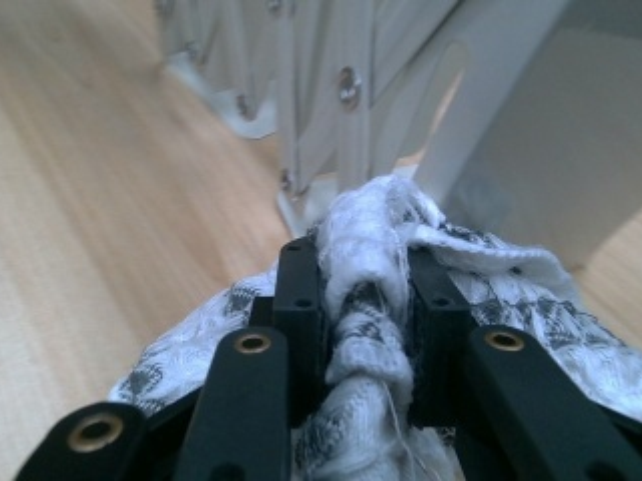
depth from camera for the bunched white cloth at [372, 249]
Roughly is fine. Don't use digits. Eighty-one millimetres
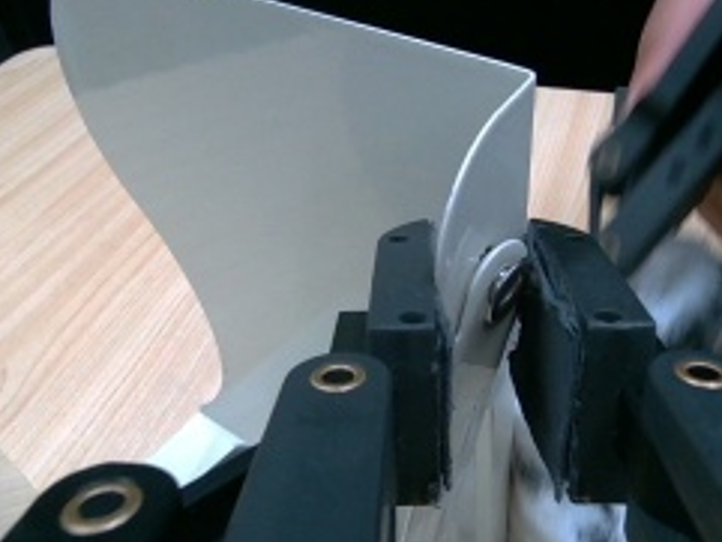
depth from camera for the surface at [91, 229]
Roughly is fine. Don't use digits. Three hundred seventy millimetres
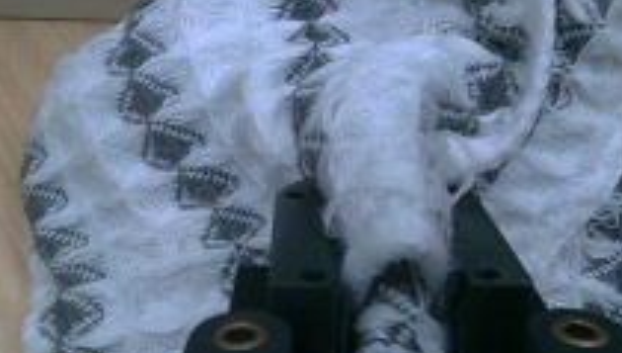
depth from camera for the surface at [365, 134]
Roughly is fine. Don't use digits. Ninety-two millimetres
